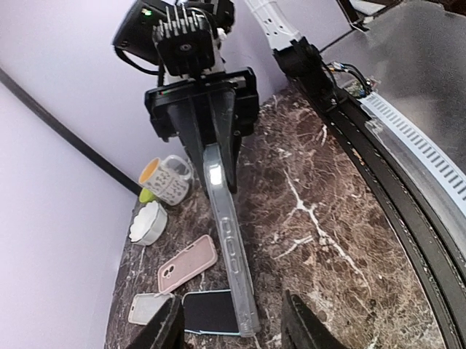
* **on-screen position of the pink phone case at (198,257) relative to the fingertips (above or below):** Above.
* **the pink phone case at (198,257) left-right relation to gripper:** Left.
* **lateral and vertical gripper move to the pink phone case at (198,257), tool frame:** 6.2 cm to the left, 25.8 cm down.
